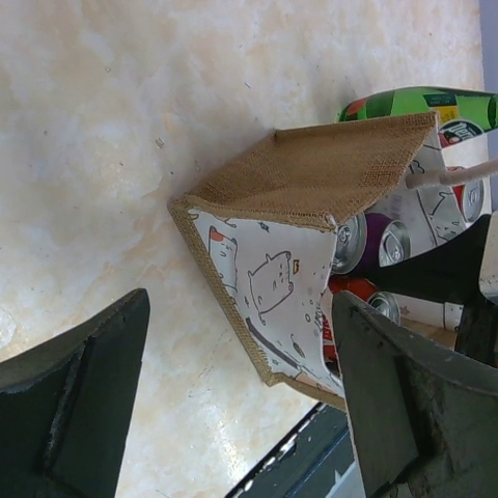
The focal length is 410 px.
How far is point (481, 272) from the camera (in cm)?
22.2
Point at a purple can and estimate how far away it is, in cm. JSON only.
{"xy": [389, 241], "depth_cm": 32.2}
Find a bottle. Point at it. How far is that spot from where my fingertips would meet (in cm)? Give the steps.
Where the fingertips would meet: at (241, 301), depth: about 14.9 cm
Bottle: at (469, 113), depth: about 35.2 cm
Forward = object depth - fingertip depth = 35.2 - 14.9 = 20.3 cm
Right of the fingertips: about 20.2 cm
Down from the fingertips: about -13.9 cm
Distance = sqrt(forward^2 + right^2 + down^2) = sqrt(20.3^2 + 20.2^2 + (-13.9)^2) = 31.8 cm
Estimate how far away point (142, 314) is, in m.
0.143
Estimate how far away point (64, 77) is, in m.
0.264
